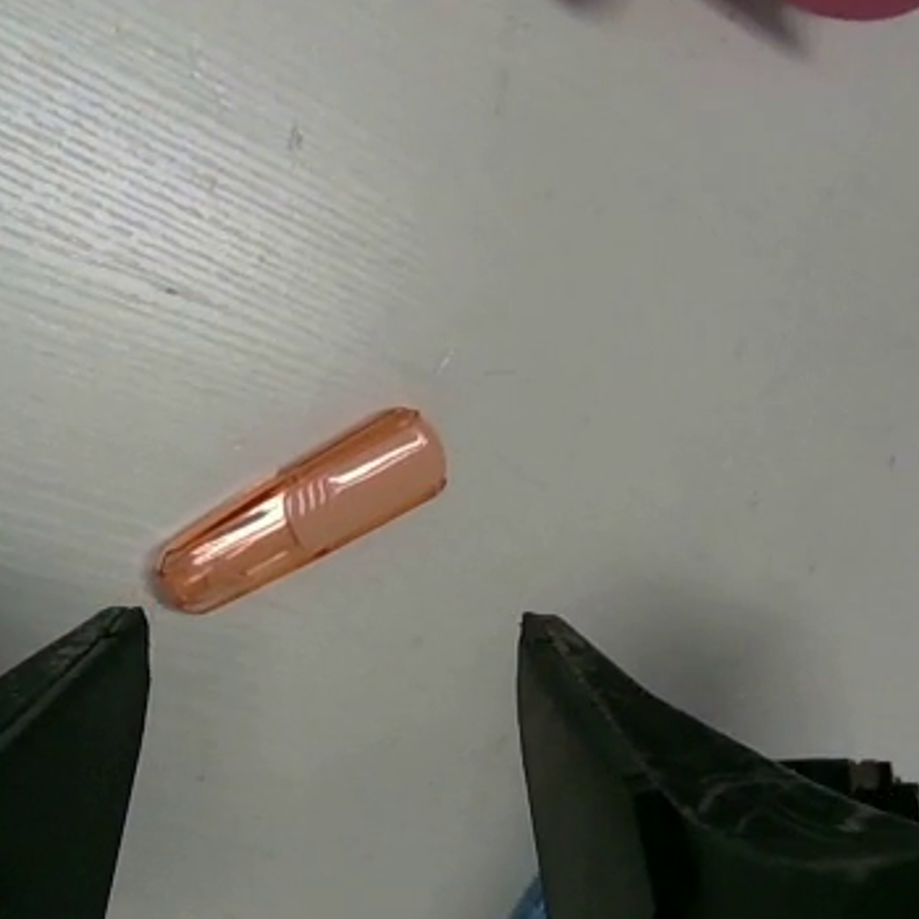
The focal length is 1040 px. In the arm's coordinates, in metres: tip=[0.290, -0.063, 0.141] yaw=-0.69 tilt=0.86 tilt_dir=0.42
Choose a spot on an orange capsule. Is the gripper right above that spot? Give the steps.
Orange capsule: at (376, 471)
Where the gripper would land: (118, 520)
Error right in the image: about 0.067 m
Error up in the image: about 0.011 m
Image right, in the arm's axes = (cos(yaw), sin(yaw)) = (cos(-0.69), sin(-0.69)) = (0.771, -0.637)
Image up, in the arm's axes = (-sin(yaw), cos(yaw)) = (0.637, 0.771)
Move = error right * image right + error up * image up = 0.067 * (0.771, -0.637) + 0.011 * (0.637, 0.771) = (0.059, -0.034) m
Target = tip + move = (0.290, -0.063) + (0.059, -0.034) = (0.349, -0.097) m
Distance to move = sqrt(0.059^2 + (-0.034)^2) = 0.068 m
Lined up (within 0.02 m)? 0.068 >= 0.02, so no
